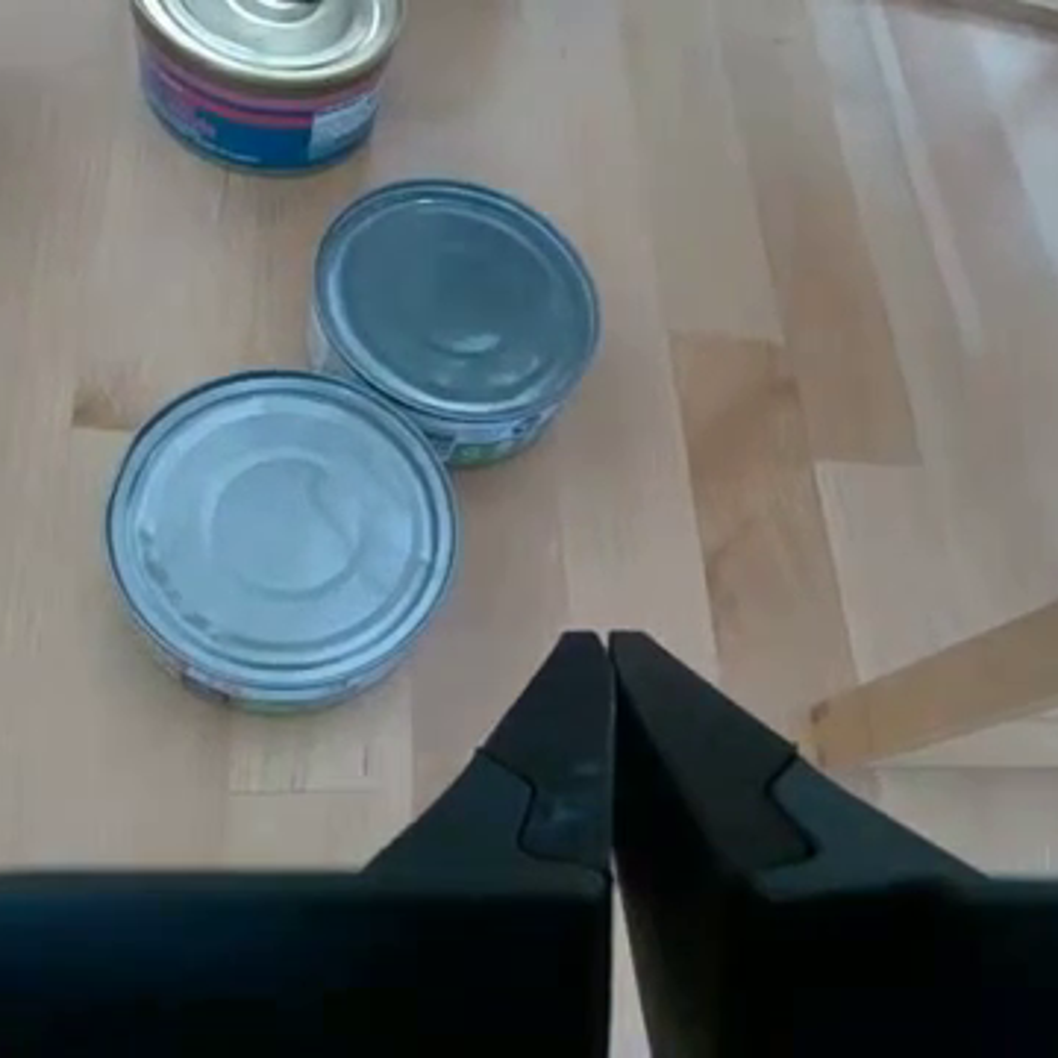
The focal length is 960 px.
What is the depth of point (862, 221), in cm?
38.7
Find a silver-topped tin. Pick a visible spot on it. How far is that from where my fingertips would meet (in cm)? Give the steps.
Where the fingertips would meet: at (601, 687), depth: about 10.9 cm
Silver-topped tin: at (456, 292), depth: about 28.1 cm
Ahead = object depth - fingertip depth = 28.1 - 10.9 = 17.2 cm
Right of the fingertips: about -2.6 cm
Down from the fingertips: about -8.6 cm
Total distance = sqrt(ahead^2 + right^2 + down^2) = sqrt(17.2^2 + (-2.6)^2 + (-8.6)^2) = 19.4 cm
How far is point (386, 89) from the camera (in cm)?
34.8
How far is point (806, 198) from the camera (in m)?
0.38
